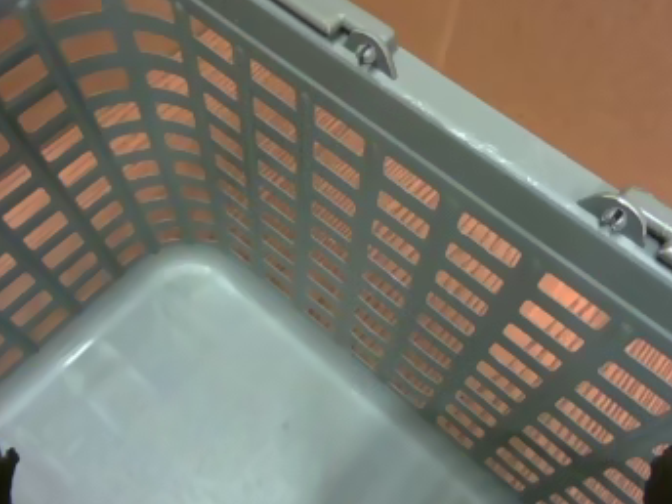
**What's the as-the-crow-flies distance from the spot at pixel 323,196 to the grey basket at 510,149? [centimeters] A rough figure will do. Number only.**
12

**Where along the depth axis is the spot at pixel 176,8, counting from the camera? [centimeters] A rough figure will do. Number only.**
29

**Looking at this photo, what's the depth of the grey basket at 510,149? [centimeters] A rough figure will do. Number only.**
21

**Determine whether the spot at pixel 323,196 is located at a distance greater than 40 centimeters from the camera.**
Nope

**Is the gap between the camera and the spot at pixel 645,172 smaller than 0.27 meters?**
Nope

